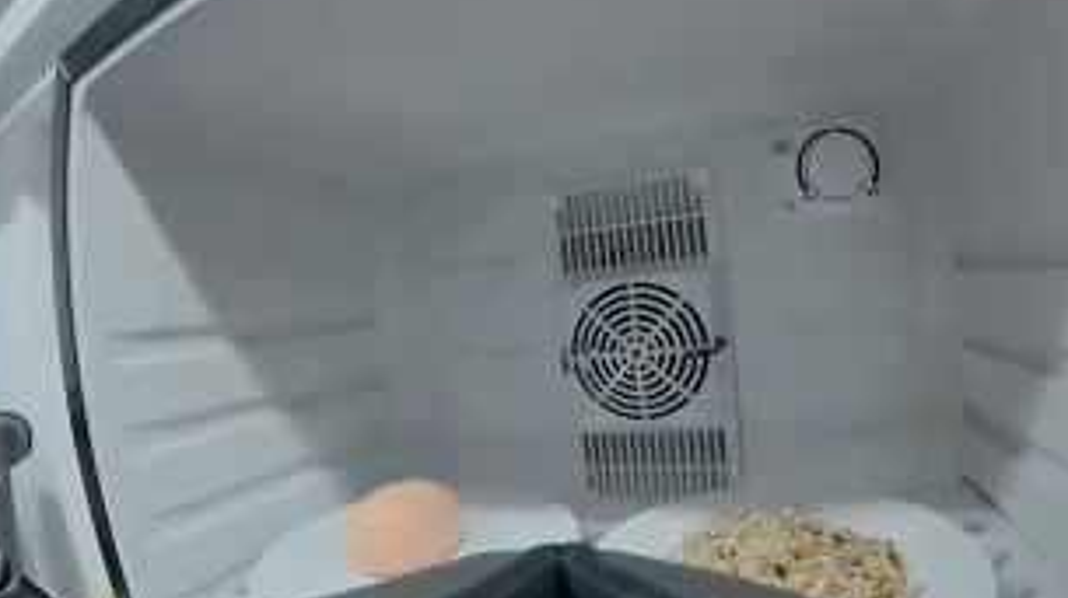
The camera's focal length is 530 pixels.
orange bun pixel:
(404, 529)
